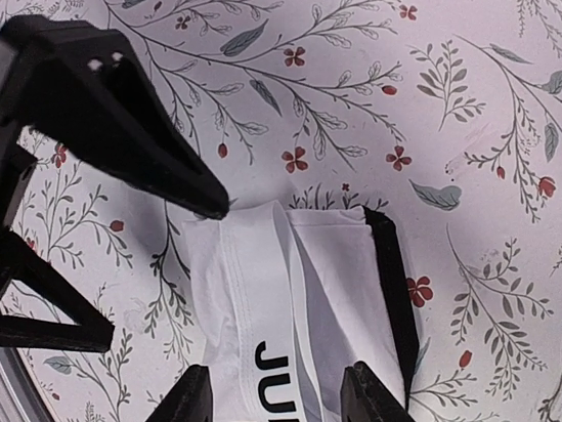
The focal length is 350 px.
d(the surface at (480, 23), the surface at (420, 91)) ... 6.6 centimetres
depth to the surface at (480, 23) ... 16.6 centimetres
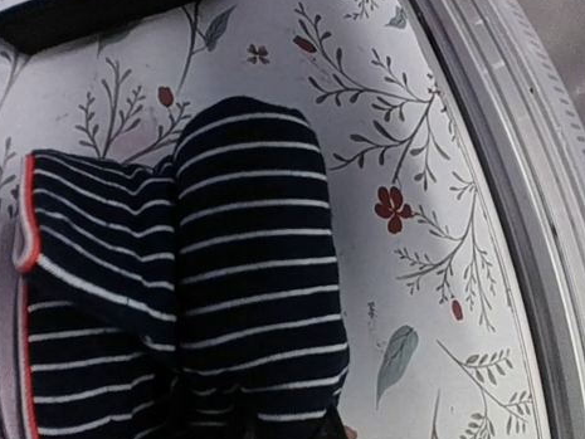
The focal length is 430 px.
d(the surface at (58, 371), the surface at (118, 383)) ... 1.2 centimetres
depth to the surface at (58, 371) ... 7.1 centimetres
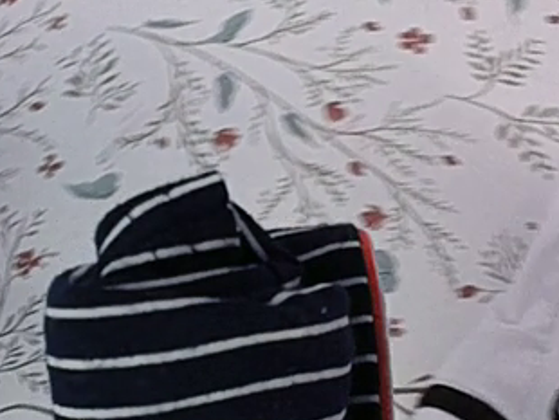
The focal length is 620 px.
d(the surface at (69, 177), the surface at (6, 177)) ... 3.5 centimetres
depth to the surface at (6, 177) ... 28.7 centimetres
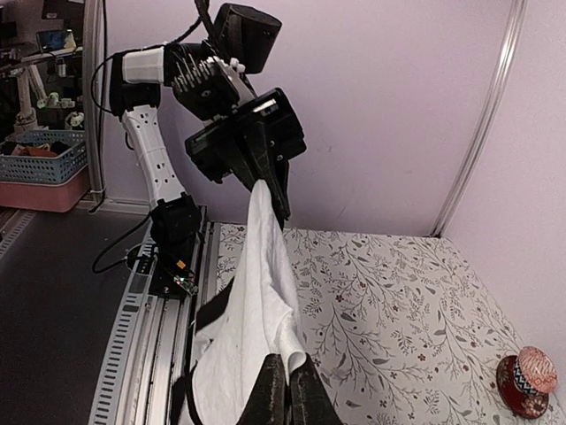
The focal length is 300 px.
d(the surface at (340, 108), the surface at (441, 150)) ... 33.6 centimetres
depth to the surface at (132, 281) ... 51.9 centimetres
